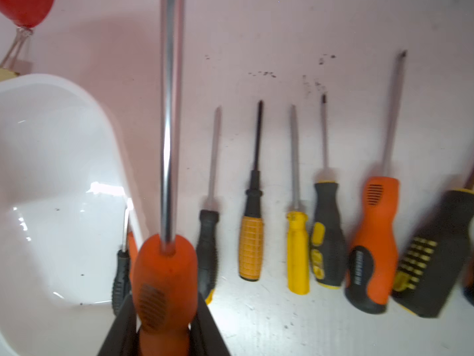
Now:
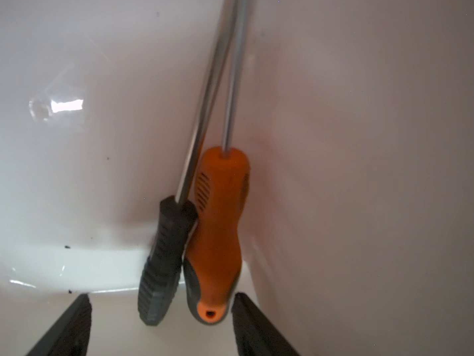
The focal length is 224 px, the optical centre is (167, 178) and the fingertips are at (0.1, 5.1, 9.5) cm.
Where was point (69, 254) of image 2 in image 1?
[83, 279]
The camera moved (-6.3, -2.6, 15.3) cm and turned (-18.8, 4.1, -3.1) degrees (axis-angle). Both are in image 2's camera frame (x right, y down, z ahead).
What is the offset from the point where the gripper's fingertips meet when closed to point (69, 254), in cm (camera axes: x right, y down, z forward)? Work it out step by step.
In image 1: (83, 279)
Lens distortion: small, but non-square pixels can throw off triangulation
Depth by eye: about 12.4 cm
Right of the camera: about -5.5 cm
Down from the camera: about 3.9 cm
From the fingertips = (right, down, depth) - fingertips = (-5.5, 3.9, 12.4) - (0.1, 5.1, 9.5) = (-5.6, -1.2, 2.9) cm
Between the fingers? no
